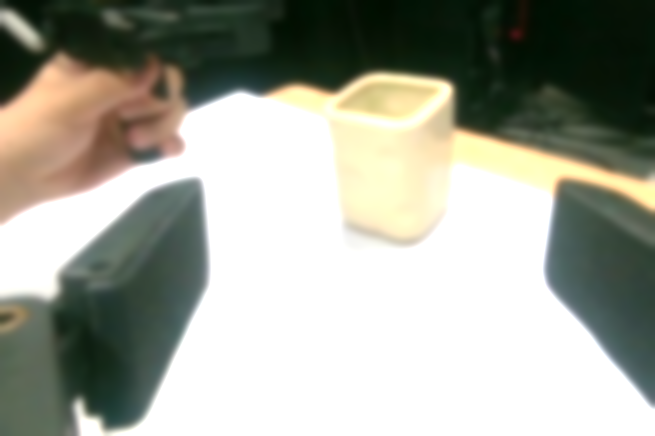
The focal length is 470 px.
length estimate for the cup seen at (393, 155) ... 134 millimetres
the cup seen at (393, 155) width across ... 94 millimetres
